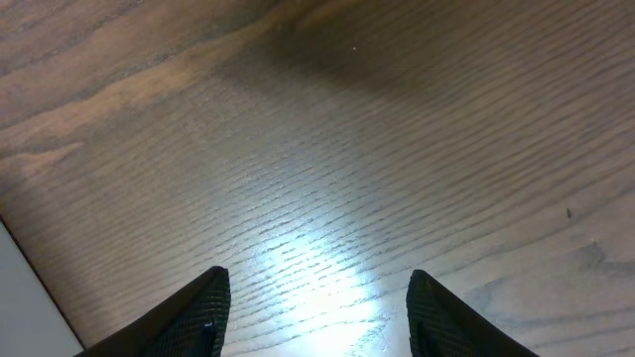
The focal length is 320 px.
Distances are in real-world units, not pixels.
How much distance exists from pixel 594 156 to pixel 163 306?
21.8 cm

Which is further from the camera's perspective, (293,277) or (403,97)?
(293,277)

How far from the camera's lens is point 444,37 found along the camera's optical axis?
16.3 centimetres

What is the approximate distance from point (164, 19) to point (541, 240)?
244 mm

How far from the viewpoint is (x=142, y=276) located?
20.2 centimetres

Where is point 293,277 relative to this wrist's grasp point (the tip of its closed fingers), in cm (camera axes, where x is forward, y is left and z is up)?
(10.5, 1.3, -2.7)

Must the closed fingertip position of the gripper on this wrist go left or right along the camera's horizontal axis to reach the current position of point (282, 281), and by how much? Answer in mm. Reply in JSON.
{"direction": "left", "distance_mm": 20}

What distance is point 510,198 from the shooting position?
0.600 feet

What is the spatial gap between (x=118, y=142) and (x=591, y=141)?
10.33 inches

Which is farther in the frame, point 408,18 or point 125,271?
point 125,271

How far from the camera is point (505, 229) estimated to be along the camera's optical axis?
7.38 inches

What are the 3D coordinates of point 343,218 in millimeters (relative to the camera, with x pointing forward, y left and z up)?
(189, -17, -24)

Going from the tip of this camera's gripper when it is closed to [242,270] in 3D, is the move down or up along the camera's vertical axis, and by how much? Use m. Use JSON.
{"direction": "down", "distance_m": 0.023}

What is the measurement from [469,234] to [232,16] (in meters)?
0.179

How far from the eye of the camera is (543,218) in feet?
0.607

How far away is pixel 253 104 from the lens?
17.5cm

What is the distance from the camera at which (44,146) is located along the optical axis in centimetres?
18.4

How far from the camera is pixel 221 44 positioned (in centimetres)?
16.7

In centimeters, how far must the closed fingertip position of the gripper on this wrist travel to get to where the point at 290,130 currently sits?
10.3

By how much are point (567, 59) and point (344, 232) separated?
148 millimetres

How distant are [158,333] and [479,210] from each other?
0.576 ft

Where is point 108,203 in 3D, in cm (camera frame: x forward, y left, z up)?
(19.1, 12.3, -1.6)

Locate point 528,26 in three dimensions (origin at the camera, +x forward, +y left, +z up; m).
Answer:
(0.161, -0.108, 0.076)

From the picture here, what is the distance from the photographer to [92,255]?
0.656 feet
